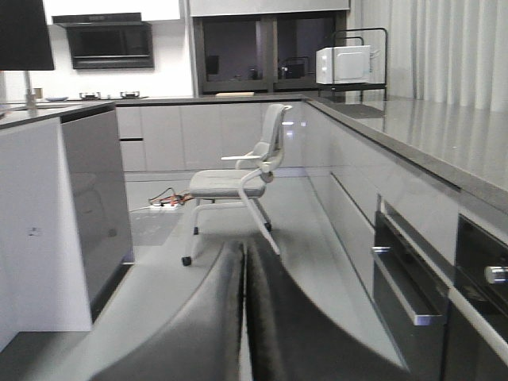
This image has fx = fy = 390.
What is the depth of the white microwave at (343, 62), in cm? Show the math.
Real size ≈ 24.2 cm
Endpoints: (343, 47), (343, 83)
Size in the image = 83 − 47 = 36 px
Depth = focal length × real size ÷ size in the image = 390 × 24.2 ÷ 36 = 262.2 cm
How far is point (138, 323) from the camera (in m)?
1.71
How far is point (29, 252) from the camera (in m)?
1.61
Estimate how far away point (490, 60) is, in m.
1.86
